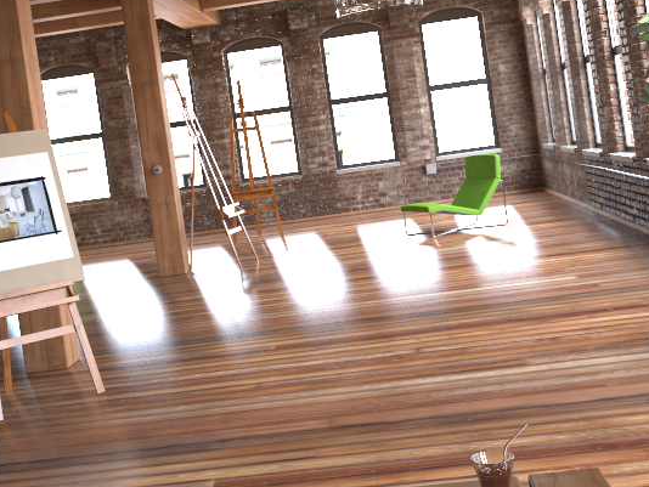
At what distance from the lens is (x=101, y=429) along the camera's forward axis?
5.42 metres

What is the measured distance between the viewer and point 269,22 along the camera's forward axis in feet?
52.0

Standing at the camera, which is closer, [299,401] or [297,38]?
[299,401]

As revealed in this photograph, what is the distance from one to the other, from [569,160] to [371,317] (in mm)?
6733

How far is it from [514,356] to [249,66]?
1104 cm

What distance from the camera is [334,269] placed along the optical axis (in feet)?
33.7

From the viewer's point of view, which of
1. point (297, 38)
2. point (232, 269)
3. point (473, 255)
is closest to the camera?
point (473, 255)

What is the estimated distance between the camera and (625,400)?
478 centimetres

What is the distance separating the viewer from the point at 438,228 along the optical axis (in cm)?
1256

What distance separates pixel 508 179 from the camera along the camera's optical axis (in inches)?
630

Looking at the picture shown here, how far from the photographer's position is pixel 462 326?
268 inches

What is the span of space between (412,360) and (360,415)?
106cm

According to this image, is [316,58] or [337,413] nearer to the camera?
[337,413]

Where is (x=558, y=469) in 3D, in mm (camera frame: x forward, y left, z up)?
(4026, -839, -808)

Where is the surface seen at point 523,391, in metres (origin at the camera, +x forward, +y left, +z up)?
(5.12, -0.92, -0.68)

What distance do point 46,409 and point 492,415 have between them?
8.43 ft

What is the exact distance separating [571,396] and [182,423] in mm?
1845

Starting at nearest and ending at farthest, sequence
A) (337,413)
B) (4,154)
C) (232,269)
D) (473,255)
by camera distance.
(337,413)
(4,154)
(473,255)
(232,269)

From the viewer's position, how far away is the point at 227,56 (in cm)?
1614

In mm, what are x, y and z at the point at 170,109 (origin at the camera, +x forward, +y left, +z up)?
(16283, 2353, 2042)

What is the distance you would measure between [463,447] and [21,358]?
4248mm

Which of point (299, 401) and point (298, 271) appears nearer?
point (299, 401)

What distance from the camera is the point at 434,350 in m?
6.23
